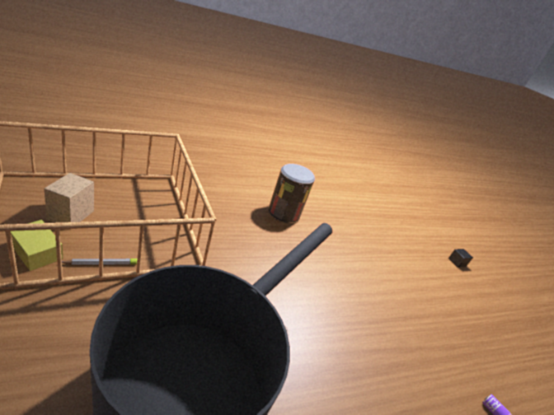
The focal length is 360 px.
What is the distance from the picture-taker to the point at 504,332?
27.31 inches

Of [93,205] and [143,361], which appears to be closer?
[143,361]

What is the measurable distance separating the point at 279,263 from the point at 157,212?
32.2 cm

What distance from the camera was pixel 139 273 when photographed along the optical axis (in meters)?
0.550

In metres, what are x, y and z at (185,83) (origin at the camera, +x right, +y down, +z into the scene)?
(-0.344, -0.467, 1.357)

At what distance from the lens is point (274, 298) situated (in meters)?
0.599

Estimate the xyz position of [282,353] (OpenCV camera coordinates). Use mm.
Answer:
(5, 161, 401)

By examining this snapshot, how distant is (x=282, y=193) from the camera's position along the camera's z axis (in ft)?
2.454

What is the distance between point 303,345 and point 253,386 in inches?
4.23

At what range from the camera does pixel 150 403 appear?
1.340ft

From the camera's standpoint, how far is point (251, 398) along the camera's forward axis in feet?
1.469

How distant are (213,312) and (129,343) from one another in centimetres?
11.3

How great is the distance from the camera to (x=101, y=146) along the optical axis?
2.726ft

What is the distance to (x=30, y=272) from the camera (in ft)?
1.662

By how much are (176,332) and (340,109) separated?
1.363m

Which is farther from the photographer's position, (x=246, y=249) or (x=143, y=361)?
(x=246, y=249)

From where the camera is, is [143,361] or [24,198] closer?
[143,361]

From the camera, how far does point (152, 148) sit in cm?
89.0

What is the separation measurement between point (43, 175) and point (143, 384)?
0.473 meters

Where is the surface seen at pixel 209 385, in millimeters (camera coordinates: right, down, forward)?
(-83, 219, 445)

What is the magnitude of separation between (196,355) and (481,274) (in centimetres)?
66.9
